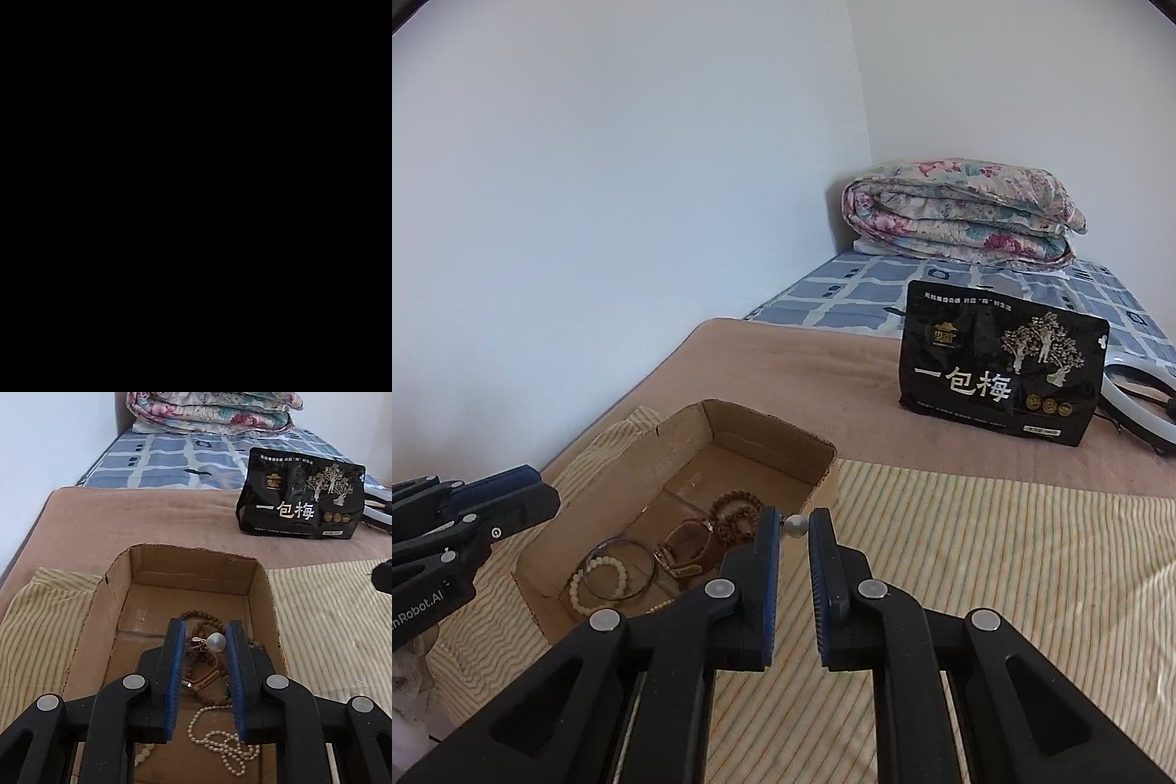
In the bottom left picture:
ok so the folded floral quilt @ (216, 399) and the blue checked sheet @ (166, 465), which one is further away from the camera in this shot the folded floral quilt
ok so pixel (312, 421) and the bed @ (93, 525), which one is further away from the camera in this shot pixel (312, 421)
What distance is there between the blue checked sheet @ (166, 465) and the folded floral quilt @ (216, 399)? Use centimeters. 48.8 cm
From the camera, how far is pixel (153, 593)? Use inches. 14.0 in
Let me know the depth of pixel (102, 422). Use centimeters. 79.8 cm
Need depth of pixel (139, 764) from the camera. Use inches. 8.2 in
